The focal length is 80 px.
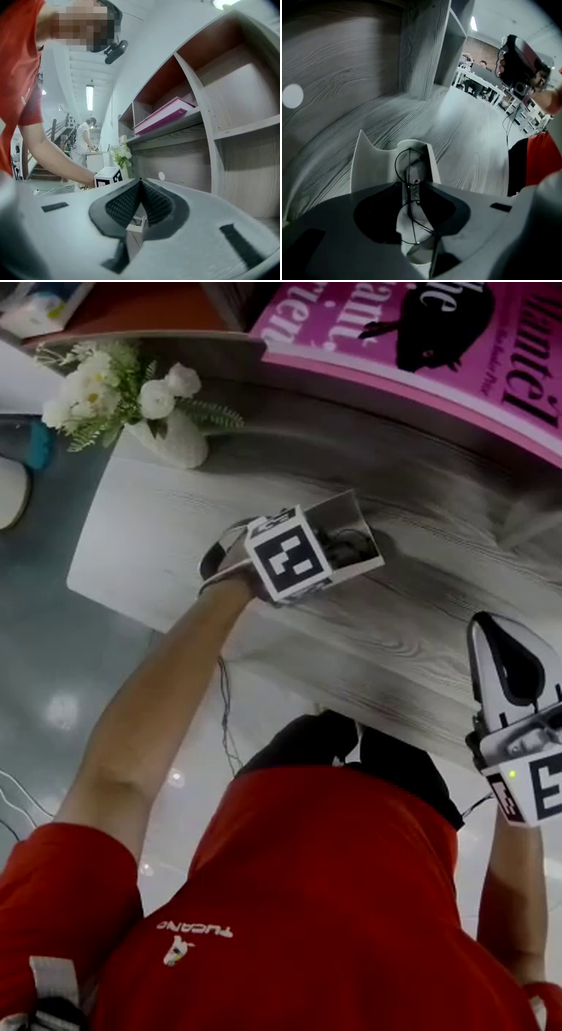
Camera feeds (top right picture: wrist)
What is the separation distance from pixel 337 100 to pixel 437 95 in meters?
0.313

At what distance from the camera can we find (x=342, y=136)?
11.9 centimetres

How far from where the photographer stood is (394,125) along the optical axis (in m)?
0.166

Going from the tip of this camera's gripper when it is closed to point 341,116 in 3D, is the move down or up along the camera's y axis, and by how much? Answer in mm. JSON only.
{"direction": "up", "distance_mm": 113}

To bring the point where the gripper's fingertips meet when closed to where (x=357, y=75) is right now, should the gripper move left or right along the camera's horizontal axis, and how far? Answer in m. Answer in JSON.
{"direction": "left", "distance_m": 0.137}

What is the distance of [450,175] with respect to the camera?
135 millimetres

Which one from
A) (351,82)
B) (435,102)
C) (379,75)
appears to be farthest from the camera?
(435,102)

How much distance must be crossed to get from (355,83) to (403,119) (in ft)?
0.494

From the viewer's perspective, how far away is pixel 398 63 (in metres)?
0.203

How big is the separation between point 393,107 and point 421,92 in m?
0.108

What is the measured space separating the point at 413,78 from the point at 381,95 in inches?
4.51

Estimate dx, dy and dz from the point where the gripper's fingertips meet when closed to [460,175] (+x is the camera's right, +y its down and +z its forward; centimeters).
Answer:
(8.0, 1.1, 2.9)

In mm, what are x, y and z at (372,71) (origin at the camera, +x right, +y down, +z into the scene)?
(-123, -182, 155)

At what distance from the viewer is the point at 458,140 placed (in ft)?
0.605

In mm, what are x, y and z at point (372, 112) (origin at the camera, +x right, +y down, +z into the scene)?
(-120, -67, 172)

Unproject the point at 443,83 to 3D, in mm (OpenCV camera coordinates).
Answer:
(124, -305, 393)

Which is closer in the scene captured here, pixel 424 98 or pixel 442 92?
pixel 424 98

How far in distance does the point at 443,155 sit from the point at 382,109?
180 millimetres

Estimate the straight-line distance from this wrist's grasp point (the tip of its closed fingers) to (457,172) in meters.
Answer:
0.082

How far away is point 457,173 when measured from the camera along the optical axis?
0.140 metres

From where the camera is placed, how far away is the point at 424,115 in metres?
0.204

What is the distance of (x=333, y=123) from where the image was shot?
0.128m

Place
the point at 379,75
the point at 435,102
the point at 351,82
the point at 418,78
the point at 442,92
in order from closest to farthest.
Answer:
the point at 351,82 < the point at 379,75 < the point at 418,78 < the point at 435,102 < the point at 442,92

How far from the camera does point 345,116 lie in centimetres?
14.9

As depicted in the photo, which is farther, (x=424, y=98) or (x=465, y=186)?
(x=424, y=98)

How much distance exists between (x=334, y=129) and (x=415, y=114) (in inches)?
7.74
